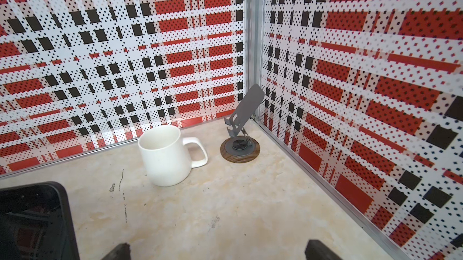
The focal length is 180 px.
### Versus the phone, is the mug further right or further left in the image?
right

### In this photo, is the gripper on the right or the left side of the wooden disc?
left

### Would a 100mm advance of the gripper push its fingertips past the spot where they're even with the mug?
nope

### does moving the phone to the mug mean bringing it closer to the camera or farther from the camera?
farther

### Image-space vertical direction of the mug relative to the phone: up or down?
up

